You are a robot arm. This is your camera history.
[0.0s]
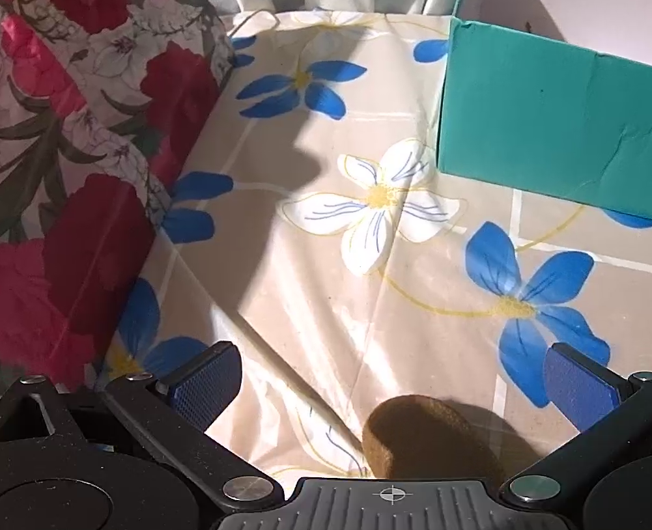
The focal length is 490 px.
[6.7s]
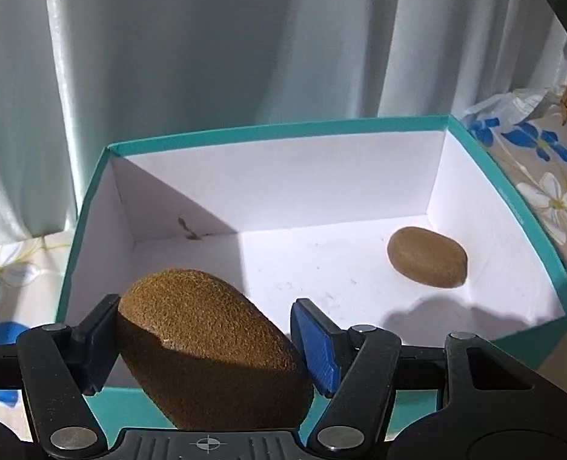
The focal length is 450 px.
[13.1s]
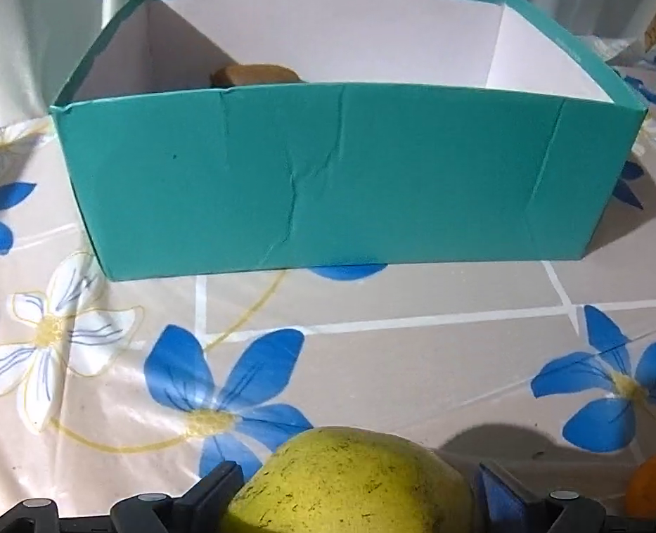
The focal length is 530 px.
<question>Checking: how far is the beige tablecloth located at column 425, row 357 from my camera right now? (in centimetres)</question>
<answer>About 24.8 centimeters from the camera.</answer>
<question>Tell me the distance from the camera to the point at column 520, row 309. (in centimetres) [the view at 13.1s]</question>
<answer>The camera is 27.2 centimeters from the point at column 520, row 309.</answer>
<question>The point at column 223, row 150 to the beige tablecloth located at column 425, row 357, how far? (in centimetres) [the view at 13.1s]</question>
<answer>About 13.4 centimeters.</answer>
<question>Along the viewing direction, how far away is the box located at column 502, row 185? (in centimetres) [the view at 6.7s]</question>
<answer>The box located at column 502, row 185 sits about 29.6 centimeters away.</answer>
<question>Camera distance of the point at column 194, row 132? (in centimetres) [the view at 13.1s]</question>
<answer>Roughly 21.6 centimeters.</answer>
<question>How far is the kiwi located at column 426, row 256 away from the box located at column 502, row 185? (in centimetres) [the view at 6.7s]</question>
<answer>8.5 centimeters</answer>
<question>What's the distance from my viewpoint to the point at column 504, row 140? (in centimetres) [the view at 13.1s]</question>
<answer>It's 23.5 centimeters away.</answer>
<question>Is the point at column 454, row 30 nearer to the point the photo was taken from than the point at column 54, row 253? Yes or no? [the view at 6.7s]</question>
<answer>no</answer>
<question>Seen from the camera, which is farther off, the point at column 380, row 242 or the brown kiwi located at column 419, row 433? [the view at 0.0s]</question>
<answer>Probably the point at column 380, row 242.</answer>
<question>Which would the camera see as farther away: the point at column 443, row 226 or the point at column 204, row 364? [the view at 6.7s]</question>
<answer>The point at column 443, row 226 is deeper.</answer>
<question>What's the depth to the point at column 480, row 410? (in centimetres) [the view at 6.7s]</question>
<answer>The point at column 480, row 410 sits about 7.1 centimeters away.</answer>
